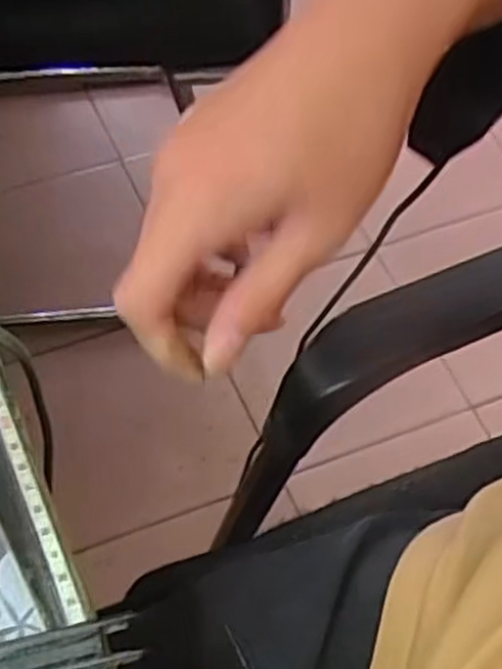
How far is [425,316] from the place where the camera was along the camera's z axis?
41.7cm

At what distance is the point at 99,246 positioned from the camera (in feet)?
4.153

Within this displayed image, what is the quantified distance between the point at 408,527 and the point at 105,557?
1.920ft

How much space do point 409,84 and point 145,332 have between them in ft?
0.399

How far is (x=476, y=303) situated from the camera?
0.422 meters

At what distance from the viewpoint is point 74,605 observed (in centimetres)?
27.0

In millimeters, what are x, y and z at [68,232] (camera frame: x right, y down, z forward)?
(-281, -145, 1246)

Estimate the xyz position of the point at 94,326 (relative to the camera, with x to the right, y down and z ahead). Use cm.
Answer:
(-22.2, -0.4, 112.1)

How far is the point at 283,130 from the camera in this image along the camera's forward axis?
28.9cm

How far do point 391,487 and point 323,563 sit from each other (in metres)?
0.152

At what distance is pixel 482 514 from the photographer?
43.6 cm

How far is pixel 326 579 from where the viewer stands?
410mm

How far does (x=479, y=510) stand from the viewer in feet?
1.444

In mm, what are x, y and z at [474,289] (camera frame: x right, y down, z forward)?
(111, -18, 426)

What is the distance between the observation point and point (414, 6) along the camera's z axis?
0.988 feet
